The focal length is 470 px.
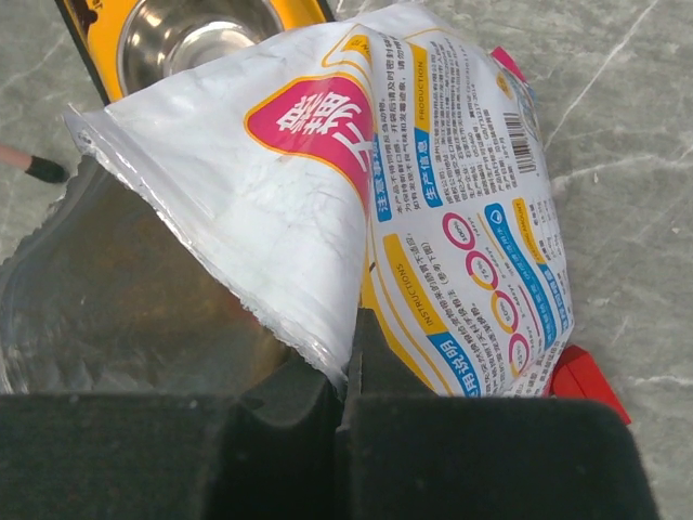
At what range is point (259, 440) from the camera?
4.2 cm

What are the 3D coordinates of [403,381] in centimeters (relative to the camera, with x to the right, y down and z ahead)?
(1.0, 2.2, 8.5)

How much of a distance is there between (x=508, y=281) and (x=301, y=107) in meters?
0.129

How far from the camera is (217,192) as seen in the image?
0.466 feet

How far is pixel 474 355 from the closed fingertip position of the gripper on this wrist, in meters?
0.072

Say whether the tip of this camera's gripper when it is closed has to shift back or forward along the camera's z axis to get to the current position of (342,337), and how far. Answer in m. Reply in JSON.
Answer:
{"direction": "back", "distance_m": 0.040}

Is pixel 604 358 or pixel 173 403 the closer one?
pixel 173 403

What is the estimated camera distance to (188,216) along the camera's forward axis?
0.136 metres

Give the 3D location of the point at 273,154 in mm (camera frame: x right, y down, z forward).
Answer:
(-22, -33, 147)

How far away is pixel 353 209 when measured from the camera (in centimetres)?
13.3

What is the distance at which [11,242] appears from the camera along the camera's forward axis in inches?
17.77

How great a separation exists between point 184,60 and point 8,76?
18.0 centimetres

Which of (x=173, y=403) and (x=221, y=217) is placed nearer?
(x=173, y=403)

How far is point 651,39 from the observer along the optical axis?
37.1 cm

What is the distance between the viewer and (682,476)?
370 millimetres

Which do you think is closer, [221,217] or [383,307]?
[221,217]

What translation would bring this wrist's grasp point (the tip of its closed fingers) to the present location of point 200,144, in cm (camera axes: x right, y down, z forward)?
(-4.9, -5.5, 0.2)

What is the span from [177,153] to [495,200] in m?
0.153

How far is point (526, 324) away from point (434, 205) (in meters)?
0.078

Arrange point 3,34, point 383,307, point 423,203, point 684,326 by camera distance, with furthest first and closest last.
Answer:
point 3,34
point 684,326
point 423,203
point 383,307

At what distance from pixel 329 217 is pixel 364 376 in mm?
53

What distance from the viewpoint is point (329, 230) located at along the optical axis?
126 mm

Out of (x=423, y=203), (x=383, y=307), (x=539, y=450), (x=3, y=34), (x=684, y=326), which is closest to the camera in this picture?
(x=539, y=450)

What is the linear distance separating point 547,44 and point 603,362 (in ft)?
0.886

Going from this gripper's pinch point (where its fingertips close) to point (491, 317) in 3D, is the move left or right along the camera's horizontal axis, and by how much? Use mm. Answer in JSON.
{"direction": "right", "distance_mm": 62}

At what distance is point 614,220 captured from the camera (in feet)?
1.235

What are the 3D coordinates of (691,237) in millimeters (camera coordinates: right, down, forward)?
(284, -18, 368)
